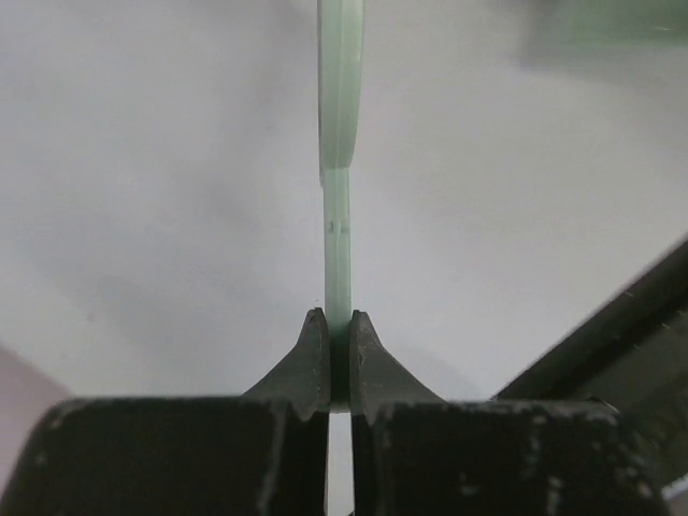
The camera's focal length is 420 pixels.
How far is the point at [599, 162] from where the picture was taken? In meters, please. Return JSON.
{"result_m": 0.278}
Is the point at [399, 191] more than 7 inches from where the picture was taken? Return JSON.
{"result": true}
